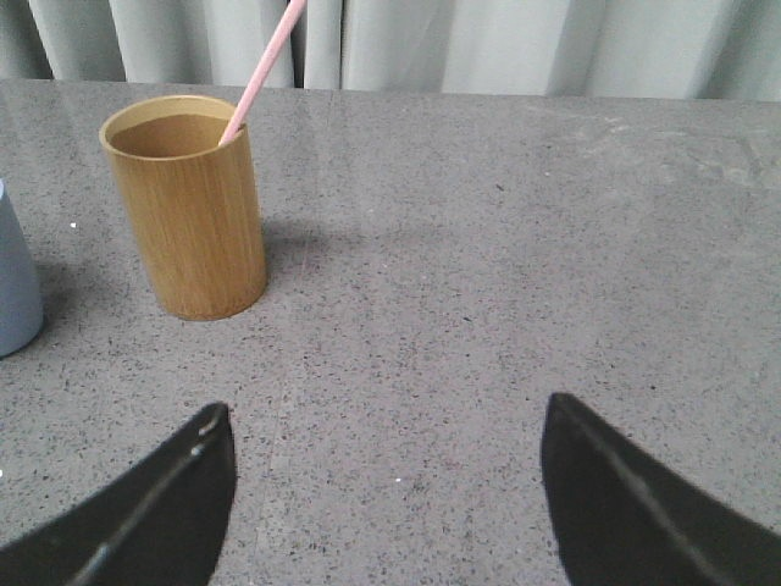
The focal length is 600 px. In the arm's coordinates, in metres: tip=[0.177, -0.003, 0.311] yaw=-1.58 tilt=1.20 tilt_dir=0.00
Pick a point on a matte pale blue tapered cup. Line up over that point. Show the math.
Matte pale blue tapered cup: at (20, 292)
Going straight down, the gripper lands: below the picture
Error right in the picture ≈ -0.233 m
Error up in the picture ≈ 0.204 m
Picture right, in the arm's axes = (cos(yaw), sin(yaw)) = (cos(-1.58), sin(-1.58)) = (-0.009, -1.000)
Picture up, in the arm's axes = (-sin(yaw), cos(yaw)) = (1.000, -0.009)
Move = error right · picture right + error up · picture up = -0.233 · (-0.009, -1.000) + 0.204 · (1.000, -0.009) = (0.206, 0.231) m
Goal = tip + move = (0.177, -0.003) + (0.206, 0.231) = (0.383, 0.228) m
Length of the move = √(0.206² + 0.231²) = 0.310 m
Already lined up (within 0.02 m)? 0.310 ≥ 0.02, so no
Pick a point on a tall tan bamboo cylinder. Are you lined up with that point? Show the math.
Tall tan bamboo cylinder: at (188, 192)
Going straight down, the gripper lands: below the picture
Error right in the picture ≈ -0.119 m
Error up in the picture ≈ 0.221 m
Picture right, in the arm's axes = (cos(yaw), sin(yaw)) = (cos(-1.58), sin(-1.58)) = (-0.009, -1.000)
Picture up, in the arm's axes = (-sin(yaw), cos(yaw)) = (1.000, -0.009)
Move = error right · picture right + error up · picture up = -0.119 · (-0.009, -1.000) + 0.221 · (1.000, -0.009) = (0.222, 0.117) m
Goal = tip + move = (0.177, -0.003) + (0.222, 0.117) = (0.399, 0.114) m
Length of the move = √(0.222² + 0.117²) = 0.251 m
Lined up (within 0.02 m)? 0.251 ≥ 0.02, so no
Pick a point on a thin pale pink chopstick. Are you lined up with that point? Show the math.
Thin pale pink chopstick: at (237, 119)
Going straight down, the gripper lands: below the picture
Error right in the picture ≈ -0.092 m
Error up in the picture ≈ 0.259 m
Picture right, in the arm's axes = (cos(yaw), sin(yaw)) = (cos(-1.58), sin(-1.58)) = (-0.009, -1.000)
Picture up, in the arm's axes = (-sin(yaw), cos(yaw)) = (1.000, -0.009)
Move = error right · picture right + error up · picture up = -0.092 · (-0.009, -1.000) + 0.259 · (1.000, -0.009) = (0.260, 0.090) m
Goal = tip + move = (0.177, -0.003) + (0.260, 0.090) = (0.437, 0.087) m
Length of the move = √(0.260² + 0.090²) = 0.275 m
Lined up (within 0.02 m)? 0.275 ≥ 0.02, so no
